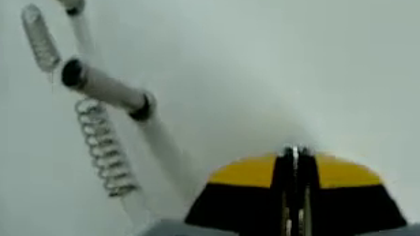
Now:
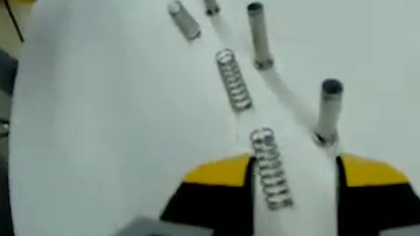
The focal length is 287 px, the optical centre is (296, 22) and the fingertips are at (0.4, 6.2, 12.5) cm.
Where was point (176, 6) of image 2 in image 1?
[32, 14]
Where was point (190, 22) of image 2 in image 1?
[46, 42]
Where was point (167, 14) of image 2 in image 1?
[22, 27]
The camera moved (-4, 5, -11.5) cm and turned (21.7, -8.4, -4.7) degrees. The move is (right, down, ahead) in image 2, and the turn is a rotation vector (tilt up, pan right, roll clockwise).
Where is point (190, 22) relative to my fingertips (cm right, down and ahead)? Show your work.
Same point in image 1: (46, 42)
Lens distortion: large, but it has little effect on this depth
With the camera's turn undone = (46, 42) rotated by (-21.7, 8.4, 4.7) degrees = (90, 131)
Disparity in y = 131 - 22 = 109 px
Pixels from centre = 131 - 22 = 109 px
Depth = (focal length * move down - pixels from centre * move ahead) / disparity = (287 * 5 - 109 * (-11.5)) / 109 = (1435 - (-1253.5)) / 109 = 2688.5 / 109 = 24.7 cm
Right of the camera ≈ -9.6 cm
Down from the camera ≈ 0.0 cm
From the fingertips = (right, down, depth) - fingertips = (-9.6, 0.0, 24.7) - (0.4, 6.2, 12.5) = (-10.0, -6.2, 12.2) cm
If I closed now, would that point be between the fingertips? no
